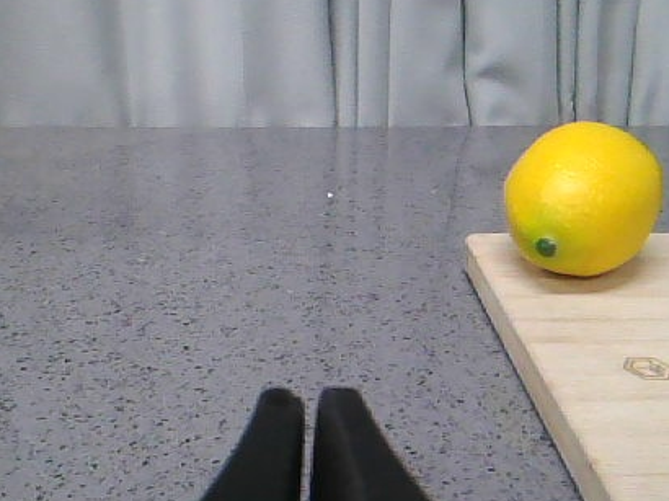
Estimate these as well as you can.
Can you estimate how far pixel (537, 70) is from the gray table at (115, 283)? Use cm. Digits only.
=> 45.9
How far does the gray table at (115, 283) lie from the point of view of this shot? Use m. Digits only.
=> 0.408
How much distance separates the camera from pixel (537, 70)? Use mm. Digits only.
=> 716
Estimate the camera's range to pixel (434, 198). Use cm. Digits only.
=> 54.2
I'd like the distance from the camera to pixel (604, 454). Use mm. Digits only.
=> 254
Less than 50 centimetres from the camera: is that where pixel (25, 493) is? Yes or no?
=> Yes
